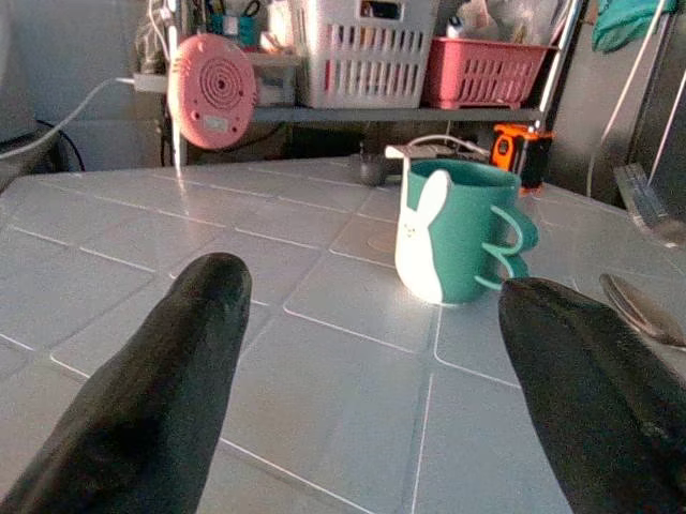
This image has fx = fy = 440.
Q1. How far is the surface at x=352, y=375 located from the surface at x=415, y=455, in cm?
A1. 6.2cm.

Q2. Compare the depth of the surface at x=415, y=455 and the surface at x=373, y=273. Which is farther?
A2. The surface at x=373, y=273.

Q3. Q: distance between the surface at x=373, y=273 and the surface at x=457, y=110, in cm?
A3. 57.6cm.

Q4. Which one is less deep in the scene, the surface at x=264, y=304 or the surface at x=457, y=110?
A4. The surface at x=264, y=304.

